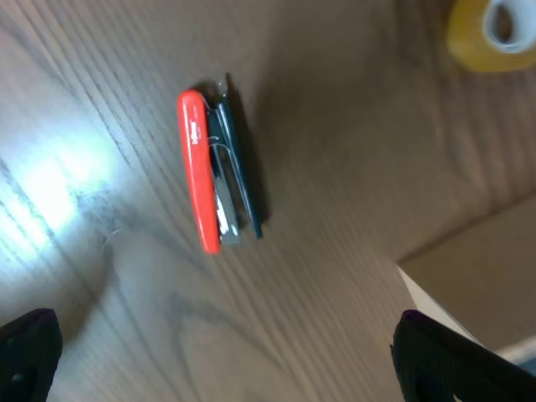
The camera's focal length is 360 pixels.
Vertically, in the tool's frame, how far is it from the tool tip's line to the yellow tape roll seen at x=503, y=31? A rough figure will do. Answer in a sentence.
=> In the tool frame, the up-or-down offset from the tool line to the yellow tape roll seen at x=503, y=31 is 3 inches up.
What is the distance between the camera and the yellow tape roll seen at x=503, y=31? A rough figure will do. Answer in a sentence.
=> The z-distance from the camera to the yellow tape roll seen at x=503, y=31 is 9 inches.
Must the jaws be moved left so they line up with the yellow tape roll seen at x=503, y=31? True or false?
=> false
